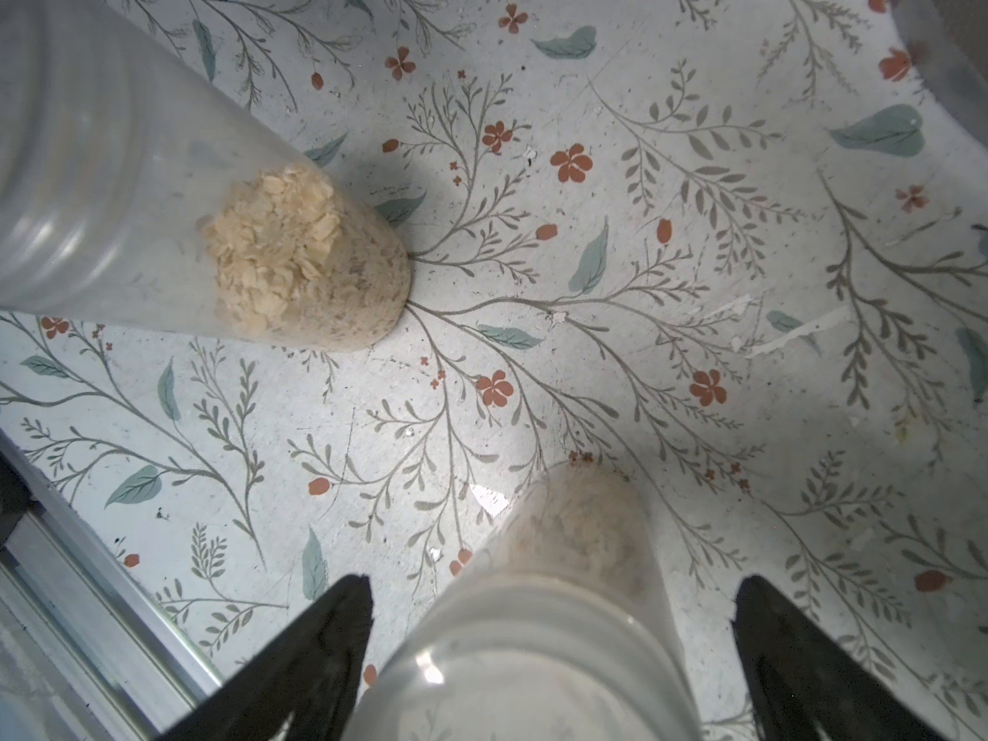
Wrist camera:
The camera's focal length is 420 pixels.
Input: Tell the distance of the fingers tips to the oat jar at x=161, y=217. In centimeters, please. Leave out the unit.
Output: 11.9
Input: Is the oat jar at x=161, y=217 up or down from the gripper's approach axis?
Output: up
